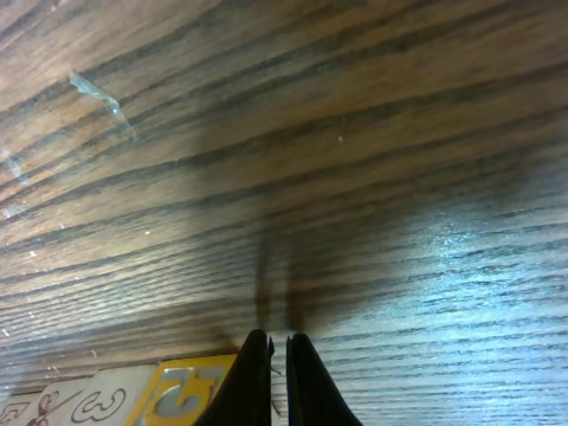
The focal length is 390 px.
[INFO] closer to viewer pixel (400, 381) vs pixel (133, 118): pixel (133, 118)
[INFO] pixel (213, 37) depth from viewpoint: 3 inches
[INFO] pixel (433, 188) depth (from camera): 3 inches
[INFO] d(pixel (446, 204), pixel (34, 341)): 6 inches
